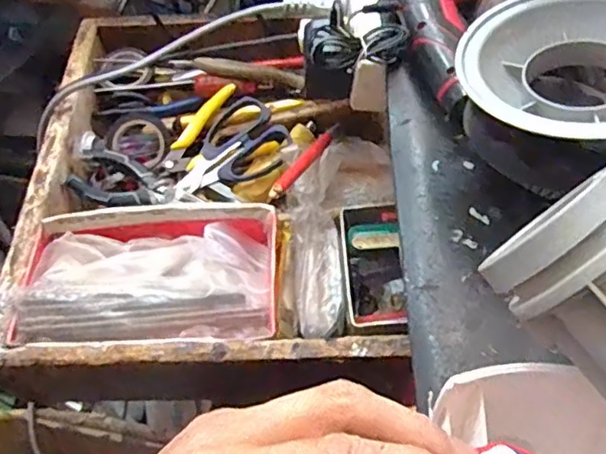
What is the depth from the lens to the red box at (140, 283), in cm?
50.7
